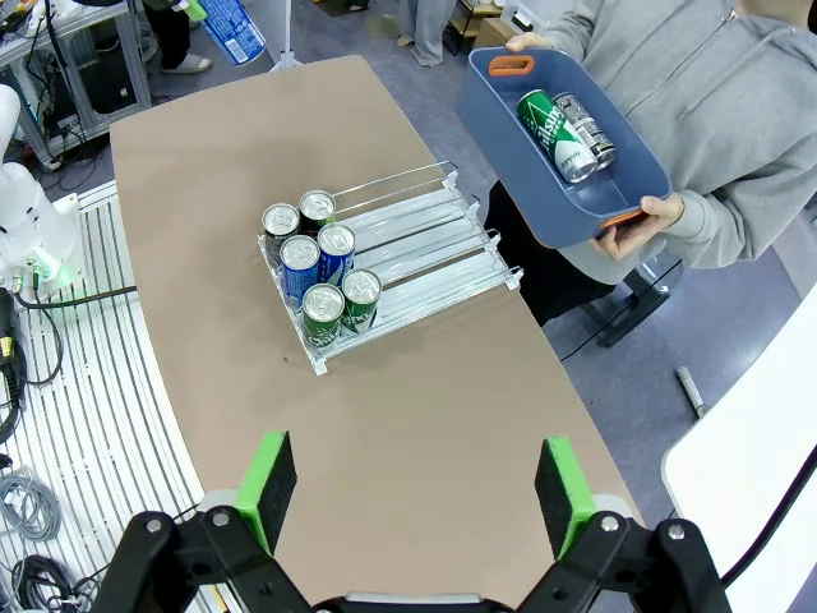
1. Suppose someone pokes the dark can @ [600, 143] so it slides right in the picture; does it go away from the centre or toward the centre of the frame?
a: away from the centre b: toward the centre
a
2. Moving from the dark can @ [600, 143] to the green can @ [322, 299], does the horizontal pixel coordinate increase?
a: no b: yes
a
